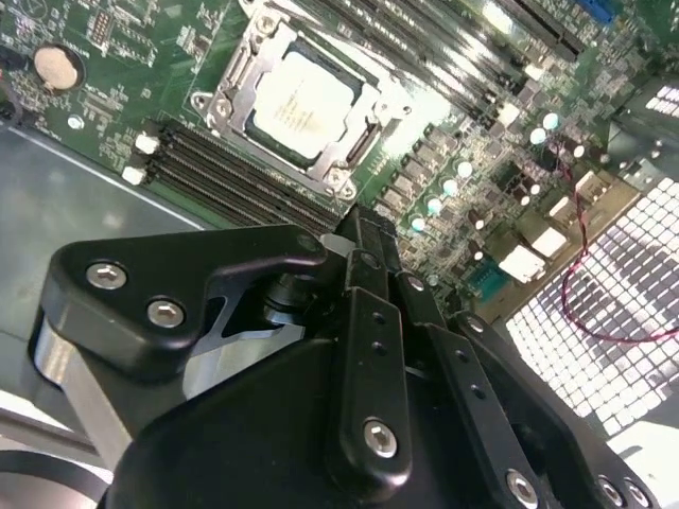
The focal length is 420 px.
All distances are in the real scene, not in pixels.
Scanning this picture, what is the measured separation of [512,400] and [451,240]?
0.573ft

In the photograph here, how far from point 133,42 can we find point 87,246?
0.587ft

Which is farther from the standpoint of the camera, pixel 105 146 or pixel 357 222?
pixel 105 146

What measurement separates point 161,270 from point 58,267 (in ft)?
0.054

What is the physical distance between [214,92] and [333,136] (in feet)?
0.217

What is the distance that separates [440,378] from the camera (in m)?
0.088

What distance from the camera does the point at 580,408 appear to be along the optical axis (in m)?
0.186

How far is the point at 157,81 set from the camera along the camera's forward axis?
8.56 inches

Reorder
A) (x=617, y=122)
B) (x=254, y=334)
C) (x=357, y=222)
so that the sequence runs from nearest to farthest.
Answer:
1. (x=254, y=334)
2. (x=357, y=222)
3. (x=617, y=122)

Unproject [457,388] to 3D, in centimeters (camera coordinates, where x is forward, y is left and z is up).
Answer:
(8.3, -2.4, -2.7)

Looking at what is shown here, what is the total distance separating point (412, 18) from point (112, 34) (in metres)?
0.148

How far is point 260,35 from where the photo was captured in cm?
20.2

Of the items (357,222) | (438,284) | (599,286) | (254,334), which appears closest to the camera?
(254,334)

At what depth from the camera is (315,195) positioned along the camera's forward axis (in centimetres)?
25.1

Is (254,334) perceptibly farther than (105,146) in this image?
No

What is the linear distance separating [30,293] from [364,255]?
0.130 m

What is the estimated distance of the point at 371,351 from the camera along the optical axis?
82 mm

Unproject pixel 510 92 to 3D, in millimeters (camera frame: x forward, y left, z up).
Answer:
(210, -87, 80)

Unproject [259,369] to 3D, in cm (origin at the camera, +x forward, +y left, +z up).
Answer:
(7.5, 1.4, -2.1)

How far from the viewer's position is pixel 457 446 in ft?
0.242

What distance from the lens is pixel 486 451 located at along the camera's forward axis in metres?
0.069

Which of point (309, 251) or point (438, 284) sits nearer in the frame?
point (309, 251)

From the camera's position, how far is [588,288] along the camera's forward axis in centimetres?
21.2
